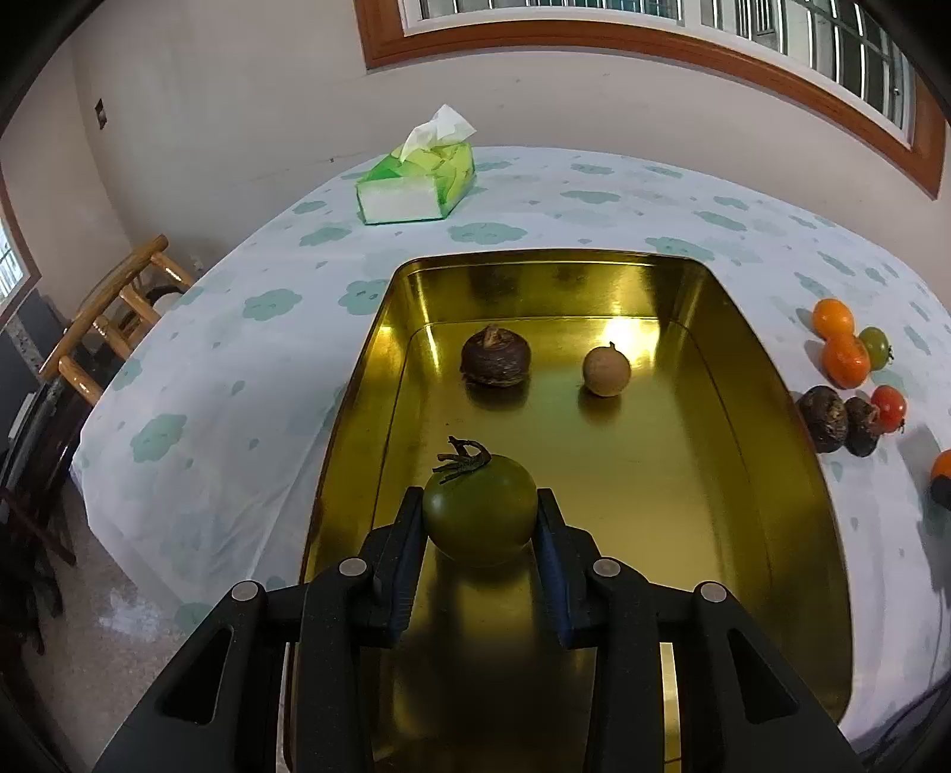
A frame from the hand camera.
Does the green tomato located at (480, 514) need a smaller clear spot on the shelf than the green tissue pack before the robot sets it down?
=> Yes.
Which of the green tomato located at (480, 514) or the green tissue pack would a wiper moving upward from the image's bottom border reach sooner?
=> The green tomato.
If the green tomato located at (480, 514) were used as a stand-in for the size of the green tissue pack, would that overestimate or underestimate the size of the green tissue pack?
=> Underestimate.
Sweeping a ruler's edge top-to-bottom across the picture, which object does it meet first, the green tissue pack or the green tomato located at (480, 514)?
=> The green tissue pack.
